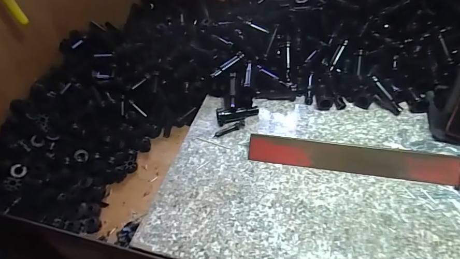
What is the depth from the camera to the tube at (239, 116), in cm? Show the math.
Opposite edges: (216, 115), (258, 113)
True size across the line of sight ~ 6.6 cm
Size in the image = sqrt((258 - 216)**2 + (115 - 113)**2) = 42 px
Focal length ~ 300 px
Depth = focal length * true size / size in the image = 300 * 6.6 / 42 = 47.1 cm
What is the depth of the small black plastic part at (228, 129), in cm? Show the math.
Opposite edges: (213, 137), (245, 122)
True size across the line of sight ~ 5.1 cm
Size in the image = sqrt((245 - 213)**2 + (137 - 122)**2) = 35 px
Depth = focal length * true size / size in the image = 300 * 5.1 / 35 = 43.7 cm
